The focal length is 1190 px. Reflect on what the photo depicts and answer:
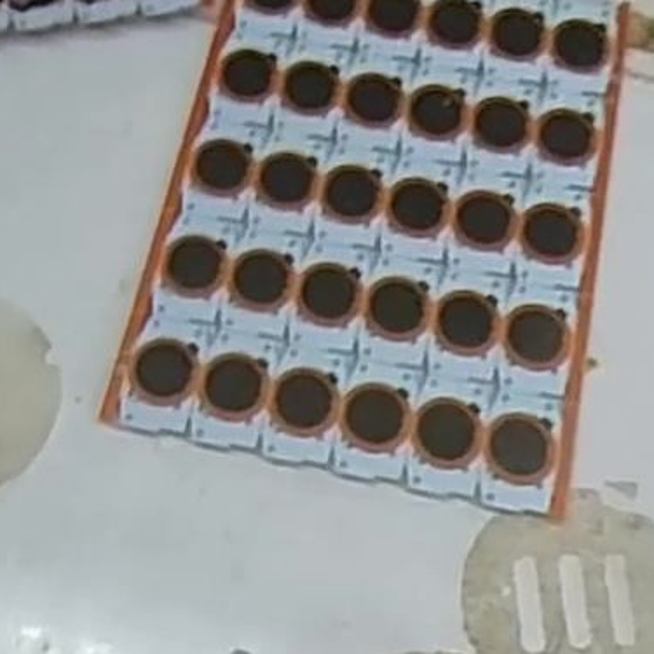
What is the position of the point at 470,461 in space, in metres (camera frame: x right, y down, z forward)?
(0.035, 0.033, 0.297)

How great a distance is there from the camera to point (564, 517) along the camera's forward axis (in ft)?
0.980

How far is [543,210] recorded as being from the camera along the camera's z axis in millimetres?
323

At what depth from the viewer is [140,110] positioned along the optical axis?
332mm

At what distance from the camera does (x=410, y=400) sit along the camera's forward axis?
0.302 meters

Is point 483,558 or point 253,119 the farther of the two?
point 253,119

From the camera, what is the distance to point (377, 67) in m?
0.338

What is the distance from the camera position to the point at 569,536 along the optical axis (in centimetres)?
29.7

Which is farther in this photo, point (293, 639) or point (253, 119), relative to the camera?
point (253, 119)

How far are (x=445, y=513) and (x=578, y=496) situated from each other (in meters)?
0.034

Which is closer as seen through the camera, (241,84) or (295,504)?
(295,504)

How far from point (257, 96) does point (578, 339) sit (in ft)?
0.366

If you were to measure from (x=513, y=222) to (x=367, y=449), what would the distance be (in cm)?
7.5

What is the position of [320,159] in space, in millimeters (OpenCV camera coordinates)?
(-2, -47, 327)

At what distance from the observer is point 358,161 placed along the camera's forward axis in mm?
327

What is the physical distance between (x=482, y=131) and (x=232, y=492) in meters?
0.122

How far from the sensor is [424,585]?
29.1 centimetres

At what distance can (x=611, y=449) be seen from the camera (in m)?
0.305

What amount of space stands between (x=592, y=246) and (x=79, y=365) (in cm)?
14.0

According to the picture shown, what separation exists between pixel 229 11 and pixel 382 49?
4.7 cm

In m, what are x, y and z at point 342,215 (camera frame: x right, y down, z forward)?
(0.004, -0.030, 0.321)
